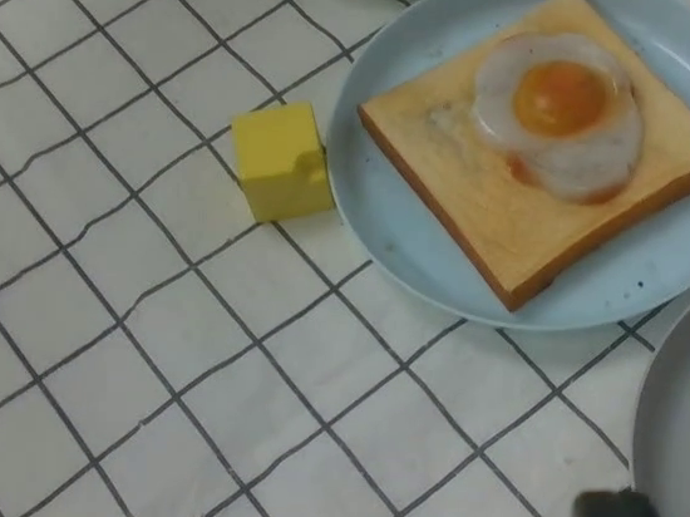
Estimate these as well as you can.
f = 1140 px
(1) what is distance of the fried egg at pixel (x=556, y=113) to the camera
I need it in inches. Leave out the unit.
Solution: 18.9
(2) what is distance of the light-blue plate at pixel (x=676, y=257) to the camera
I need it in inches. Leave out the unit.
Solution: 18.5
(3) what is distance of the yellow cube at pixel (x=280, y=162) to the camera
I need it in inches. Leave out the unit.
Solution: 18.6
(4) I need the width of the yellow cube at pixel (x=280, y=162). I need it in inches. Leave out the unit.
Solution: 1.5
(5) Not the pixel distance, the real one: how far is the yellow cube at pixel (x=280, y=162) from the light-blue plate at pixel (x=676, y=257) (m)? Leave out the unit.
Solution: 0.169
